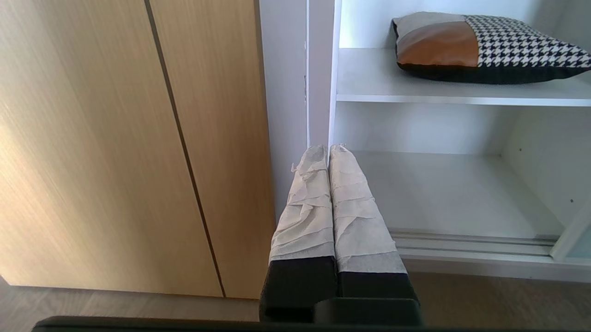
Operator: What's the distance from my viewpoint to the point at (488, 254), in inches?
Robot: 36.6 inches
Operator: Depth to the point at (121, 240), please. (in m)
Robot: 0.763 meters
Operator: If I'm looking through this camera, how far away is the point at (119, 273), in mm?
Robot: 865 millimeters
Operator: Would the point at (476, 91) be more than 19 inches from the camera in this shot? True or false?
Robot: true
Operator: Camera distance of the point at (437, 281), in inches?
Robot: 37.3 inches
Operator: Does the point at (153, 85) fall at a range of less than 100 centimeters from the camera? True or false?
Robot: true
